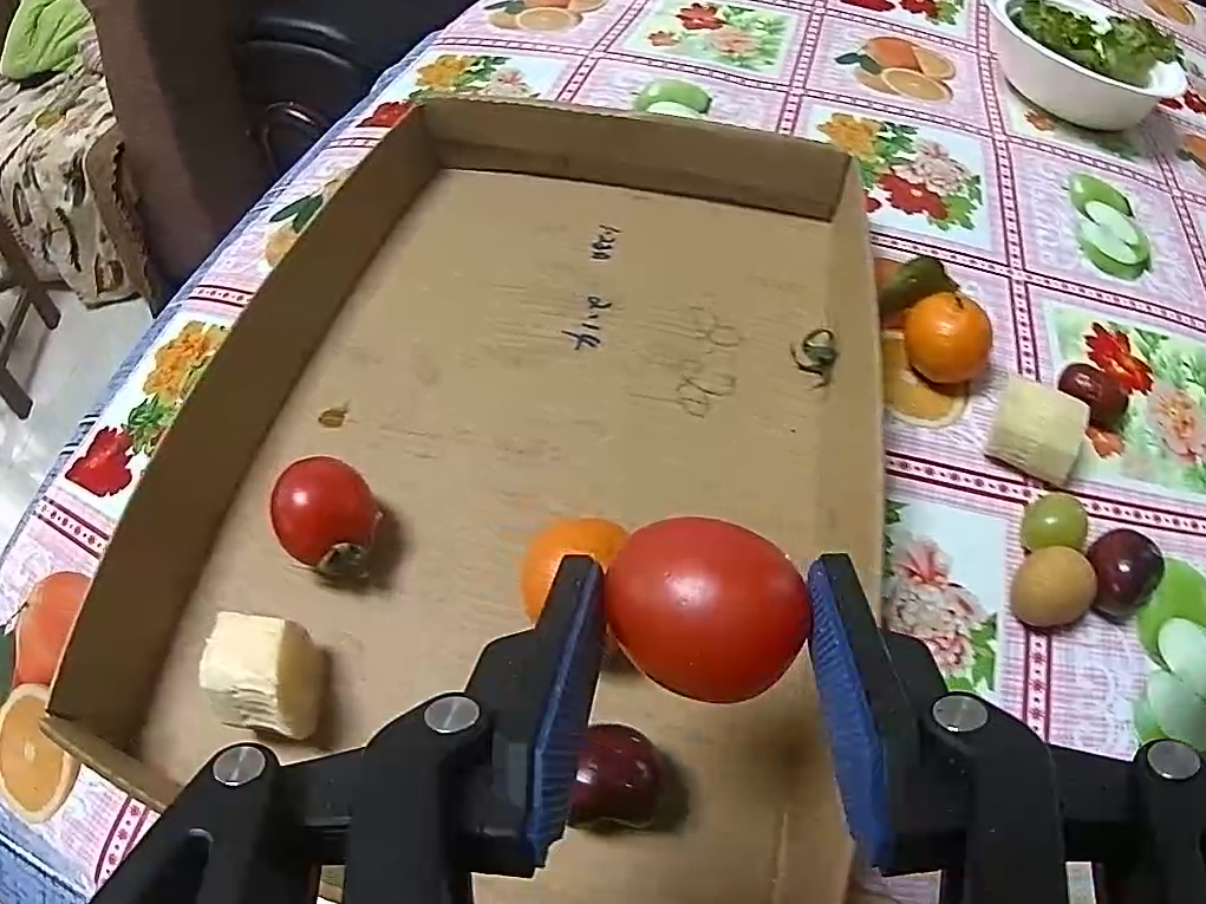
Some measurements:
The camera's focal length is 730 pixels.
Input: Let me check the distance from the shallow brown cardboard tray at (x=506, y=404) to the smooth red tomato at (x=710, y=606). A rough figure will do.
Output: 15 cm
Input: Check which of the smooth red tomato at (x=710, y=606) and the shallow brown cardboard tray is farther from the camera.
Output: the shallow brown cardboard tray
Input: What's the minimum gripper opening that fits around the smooth red tomato at (x=710, y=606)? A rough figure will do.
Output: 3 cm
